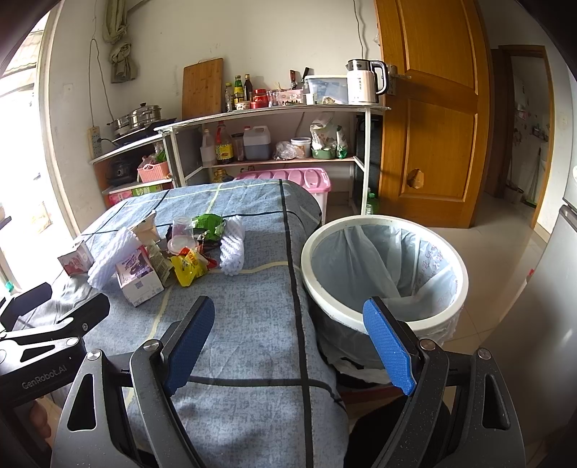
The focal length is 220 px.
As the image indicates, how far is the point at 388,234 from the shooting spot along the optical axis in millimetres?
374

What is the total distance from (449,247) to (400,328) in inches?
11.24

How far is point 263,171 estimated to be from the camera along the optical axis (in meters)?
1.33

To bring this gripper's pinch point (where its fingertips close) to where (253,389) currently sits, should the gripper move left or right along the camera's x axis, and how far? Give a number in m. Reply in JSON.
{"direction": "left", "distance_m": 0.029}

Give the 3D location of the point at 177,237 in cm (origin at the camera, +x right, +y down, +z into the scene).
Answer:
(-16.1, -0.7, 29.8)

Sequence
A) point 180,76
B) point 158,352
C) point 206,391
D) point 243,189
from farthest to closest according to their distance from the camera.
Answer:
point 180,76 → point 243,189 → point 206,391 → point 158,352

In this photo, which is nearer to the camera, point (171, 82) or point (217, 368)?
point (217, 368)

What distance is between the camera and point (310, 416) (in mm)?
135

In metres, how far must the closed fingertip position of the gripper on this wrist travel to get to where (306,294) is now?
0.14

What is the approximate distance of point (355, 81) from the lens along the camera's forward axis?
771mm

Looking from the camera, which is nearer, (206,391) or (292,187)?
(206,391)

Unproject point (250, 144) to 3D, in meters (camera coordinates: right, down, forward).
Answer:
(-0.228, -0.600, 1.258)

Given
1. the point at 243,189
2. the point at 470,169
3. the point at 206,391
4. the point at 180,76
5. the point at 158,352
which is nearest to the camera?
the point at 158,352

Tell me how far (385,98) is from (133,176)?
5.225ft

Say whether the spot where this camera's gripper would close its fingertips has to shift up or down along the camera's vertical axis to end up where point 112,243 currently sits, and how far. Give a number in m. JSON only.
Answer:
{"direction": "up", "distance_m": 0.035}

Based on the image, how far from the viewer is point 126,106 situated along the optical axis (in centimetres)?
118.9

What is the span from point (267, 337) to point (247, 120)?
140.2cm

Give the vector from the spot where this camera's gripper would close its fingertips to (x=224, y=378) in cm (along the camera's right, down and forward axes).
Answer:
(-5.5, 8.0, 2.9)

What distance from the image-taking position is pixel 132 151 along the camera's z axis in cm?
113.1

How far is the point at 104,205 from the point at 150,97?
0.89 metres

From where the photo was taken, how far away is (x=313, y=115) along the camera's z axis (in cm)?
127.2

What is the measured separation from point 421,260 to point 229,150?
128.3 cm

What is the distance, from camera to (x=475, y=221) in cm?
128.2

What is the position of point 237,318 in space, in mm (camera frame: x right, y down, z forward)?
(-52, 80, 218)

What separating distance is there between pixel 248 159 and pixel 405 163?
3.155ft

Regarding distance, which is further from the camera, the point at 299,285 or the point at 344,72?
the point at 344,72

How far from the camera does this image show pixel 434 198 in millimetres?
1155
